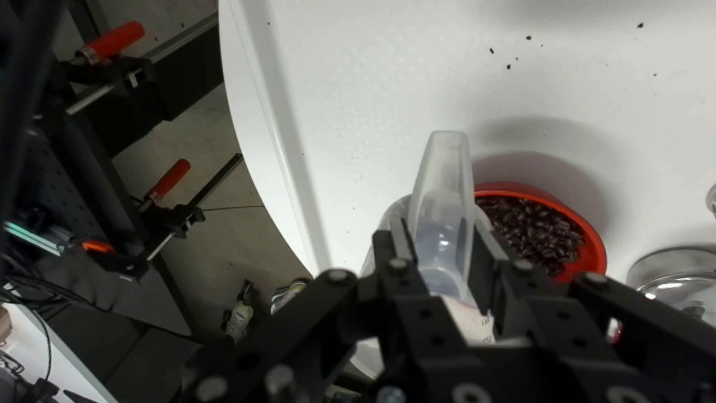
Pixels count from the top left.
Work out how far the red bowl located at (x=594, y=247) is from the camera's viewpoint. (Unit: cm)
32.7 centimeters

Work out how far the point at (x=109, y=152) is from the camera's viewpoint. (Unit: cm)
51.1 centimeters

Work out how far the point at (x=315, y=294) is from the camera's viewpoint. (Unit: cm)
11.1 centimeters

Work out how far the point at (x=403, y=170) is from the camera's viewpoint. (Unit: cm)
40.9 centimeters

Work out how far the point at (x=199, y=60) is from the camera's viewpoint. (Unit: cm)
61.1 centimeters

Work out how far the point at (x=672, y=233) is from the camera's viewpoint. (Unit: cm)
36.1 centimeters

